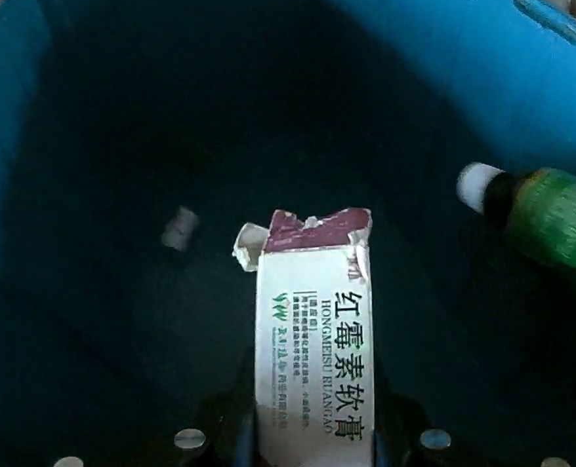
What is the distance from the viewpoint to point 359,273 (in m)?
0.108

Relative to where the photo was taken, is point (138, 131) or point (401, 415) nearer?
point (401, 415)

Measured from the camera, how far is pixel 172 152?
1.663ft

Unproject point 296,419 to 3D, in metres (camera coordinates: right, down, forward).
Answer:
(0.002, 0.047, 0.094)

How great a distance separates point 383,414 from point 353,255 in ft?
0.144

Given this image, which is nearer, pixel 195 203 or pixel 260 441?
pixel 260 441

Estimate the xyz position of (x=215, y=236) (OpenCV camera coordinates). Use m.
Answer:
(-0.078, 0.002, 0.428)

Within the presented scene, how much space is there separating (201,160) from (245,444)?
1.495ft

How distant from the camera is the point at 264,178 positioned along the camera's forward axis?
1.556ft

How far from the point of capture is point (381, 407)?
9.3cm

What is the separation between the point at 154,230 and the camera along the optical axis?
0.438m

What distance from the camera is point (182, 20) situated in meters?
0.407

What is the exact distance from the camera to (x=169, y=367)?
1.128 ft

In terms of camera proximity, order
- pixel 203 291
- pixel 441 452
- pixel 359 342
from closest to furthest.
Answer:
pixel 441 452
pixel 359 342
pixel 203 291

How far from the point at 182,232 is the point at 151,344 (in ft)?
0.424

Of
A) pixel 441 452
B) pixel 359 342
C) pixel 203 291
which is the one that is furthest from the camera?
pixel 203 291

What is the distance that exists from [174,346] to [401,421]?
0.308m

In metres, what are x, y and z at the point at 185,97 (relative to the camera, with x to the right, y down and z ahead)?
(-0.127, -0.169, 0.470)

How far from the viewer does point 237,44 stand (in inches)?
17.60

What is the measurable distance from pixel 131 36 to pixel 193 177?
0.624 feet

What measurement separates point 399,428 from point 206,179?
433mm

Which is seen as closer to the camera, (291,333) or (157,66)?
(291,333)

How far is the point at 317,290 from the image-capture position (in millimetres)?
108
